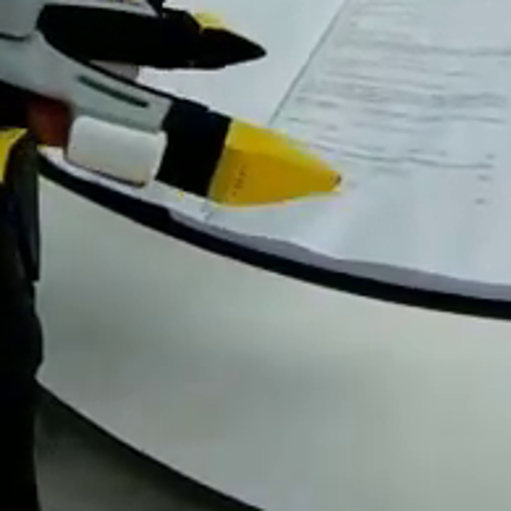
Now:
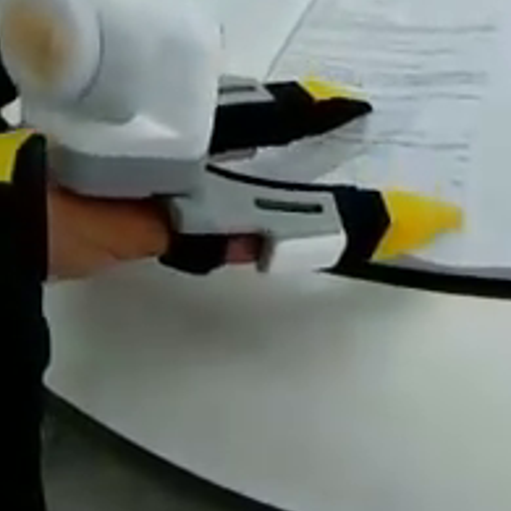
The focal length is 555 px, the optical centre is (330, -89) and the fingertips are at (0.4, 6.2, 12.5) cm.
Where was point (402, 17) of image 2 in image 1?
[424, 38]
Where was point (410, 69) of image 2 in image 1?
[433, 90]
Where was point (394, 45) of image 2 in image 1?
[417, 66]
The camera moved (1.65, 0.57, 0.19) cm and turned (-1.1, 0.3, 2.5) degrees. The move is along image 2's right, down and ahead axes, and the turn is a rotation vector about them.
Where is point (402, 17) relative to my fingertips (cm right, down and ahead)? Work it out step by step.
Same point in image 1: (424, 38)
Lens distortion: small
Without the rotation = (424, 38) rotated by (1.1, -0.3, -2.5) degrees = (426, 23)
Parallax in x = 426 - 402 = 24 px
Pixels from centre = 426 - 330 = 96 px
Depth = (focal length * move right - pixels from centre * move ahead) / parallax = (555 * 1.65 - 96 * 0.19) / 24 = (915.75 - 18.24) / 24 = 897.51 / 24 = 37.4 cm
Right of the camera ≈ 5.0 cm
Down from the camera ≈ 7.2 cm
Offset = (right, down, depth) - fingertips = (5.0, 7.2, 37.4) - (0.4, 6.2, 12.5) = (4.6, 1.0, 24.9) cm
Between the fingers? no
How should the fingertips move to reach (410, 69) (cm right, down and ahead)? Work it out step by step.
Same point in image 1: (433, 90)
Lens distortion: too large to triangulate
Estimated depth ≈ 32.2 cm
Right of the camera ≈ 4.8 cm
Down from the camera ≈ 9.5 cm
Offset = (right, down, depth) - fingertips = (4.8, 9.5, 32.2) - (0.4, 6.2, 12.5) = (4.4, 3.3, 19.7) cm
Between the fingers? no
